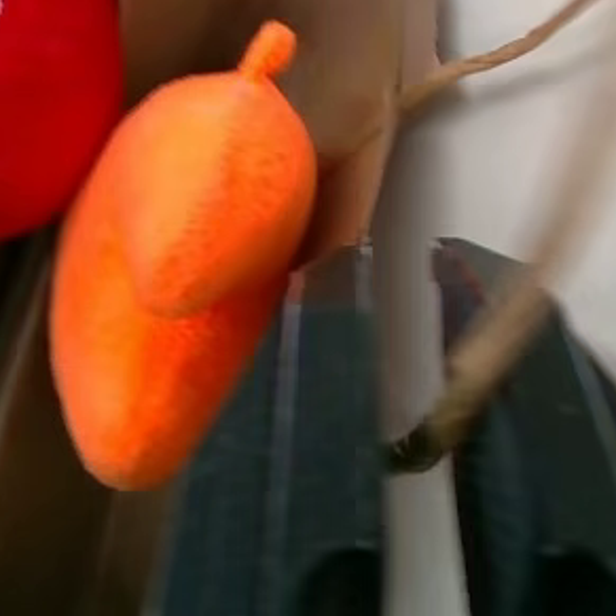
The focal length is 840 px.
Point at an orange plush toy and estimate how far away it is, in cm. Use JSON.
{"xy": [183, 252], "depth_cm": 12.6}
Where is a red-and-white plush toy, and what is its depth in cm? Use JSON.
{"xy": [7, 92], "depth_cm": 16.6}
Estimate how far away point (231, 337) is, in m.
0.130
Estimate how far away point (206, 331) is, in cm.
12.9
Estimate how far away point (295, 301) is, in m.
0.077
